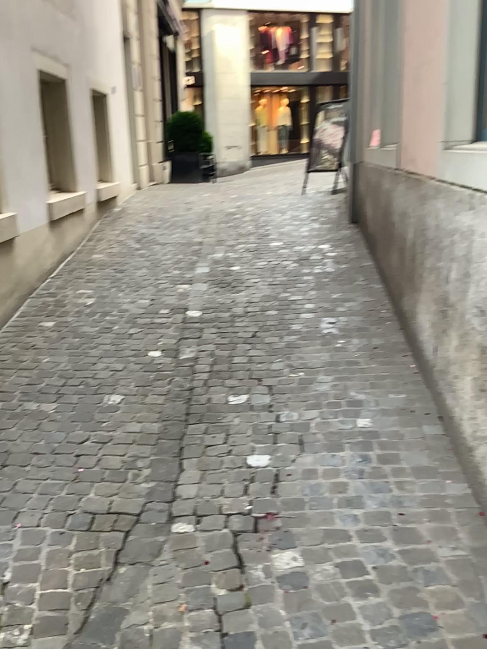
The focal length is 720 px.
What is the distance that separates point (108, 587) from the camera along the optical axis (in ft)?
7.63

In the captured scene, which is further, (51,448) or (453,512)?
(51,448)

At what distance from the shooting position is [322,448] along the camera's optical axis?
3098 mm

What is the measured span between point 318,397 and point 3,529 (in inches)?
64.6

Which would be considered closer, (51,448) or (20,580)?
(20,580)

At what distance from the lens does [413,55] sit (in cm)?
403

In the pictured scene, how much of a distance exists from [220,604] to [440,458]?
1192 millimetres

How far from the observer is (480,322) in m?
2.49

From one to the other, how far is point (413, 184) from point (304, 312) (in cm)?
126

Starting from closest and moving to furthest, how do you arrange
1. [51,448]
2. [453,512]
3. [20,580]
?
[20,580] < [453,512] < [51,448]

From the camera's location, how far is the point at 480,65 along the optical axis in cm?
330

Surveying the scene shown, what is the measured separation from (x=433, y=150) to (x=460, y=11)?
2.10 ft

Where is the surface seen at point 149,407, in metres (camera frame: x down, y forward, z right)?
(0.42, 3.58, -0.47)

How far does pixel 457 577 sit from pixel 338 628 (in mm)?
439

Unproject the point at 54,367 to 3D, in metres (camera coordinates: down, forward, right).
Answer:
(0.25, 4.11, -1.09)

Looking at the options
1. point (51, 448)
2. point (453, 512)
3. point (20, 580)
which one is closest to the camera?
point (20, 580)

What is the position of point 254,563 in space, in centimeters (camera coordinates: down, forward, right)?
(80, 238, 4)

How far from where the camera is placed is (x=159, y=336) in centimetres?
458

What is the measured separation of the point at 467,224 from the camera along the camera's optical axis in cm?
271

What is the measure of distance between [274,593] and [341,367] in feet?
6.16

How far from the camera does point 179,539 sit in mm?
2548

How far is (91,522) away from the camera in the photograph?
267 cm
